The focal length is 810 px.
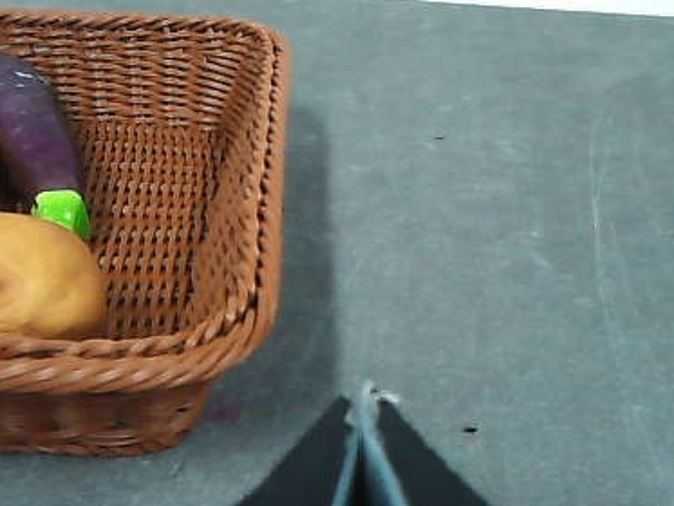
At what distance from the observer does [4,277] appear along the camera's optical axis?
24.9cm

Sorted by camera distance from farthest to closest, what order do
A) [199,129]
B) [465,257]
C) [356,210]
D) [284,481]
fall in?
[199,129] > [356,210] > [465,257] > [284,481]

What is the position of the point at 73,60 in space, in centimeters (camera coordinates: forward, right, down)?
(44.1, -14.0, -10.2)

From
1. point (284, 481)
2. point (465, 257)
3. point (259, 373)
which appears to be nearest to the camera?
point (284, 481)

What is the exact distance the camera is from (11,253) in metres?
0.254

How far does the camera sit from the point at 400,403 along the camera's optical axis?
0.304m

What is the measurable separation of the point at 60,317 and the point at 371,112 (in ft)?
1.002

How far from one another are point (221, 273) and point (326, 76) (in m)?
0.311

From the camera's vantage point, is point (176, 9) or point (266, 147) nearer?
point (266, 147)

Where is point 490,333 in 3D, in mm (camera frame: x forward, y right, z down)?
(341, 65, 34)

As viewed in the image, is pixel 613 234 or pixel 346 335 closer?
pixel 346 335

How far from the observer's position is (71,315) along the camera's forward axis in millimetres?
255

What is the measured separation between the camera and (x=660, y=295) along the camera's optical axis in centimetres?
36.8

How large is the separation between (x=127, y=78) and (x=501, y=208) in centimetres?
21.3

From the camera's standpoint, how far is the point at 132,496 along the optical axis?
0.866 feet

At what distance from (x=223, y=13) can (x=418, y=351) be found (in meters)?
0.417

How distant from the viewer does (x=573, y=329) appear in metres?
0.344

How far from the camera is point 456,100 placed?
539 mm

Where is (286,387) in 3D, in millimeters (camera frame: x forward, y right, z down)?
(308, -19, 51)

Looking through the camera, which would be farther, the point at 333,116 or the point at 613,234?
the point at 333,116

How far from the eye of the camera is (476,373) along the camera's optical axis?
320 millimetres

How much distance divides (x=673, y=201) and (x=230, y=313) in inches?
11.78

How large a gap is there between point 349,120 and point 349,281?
169 mm
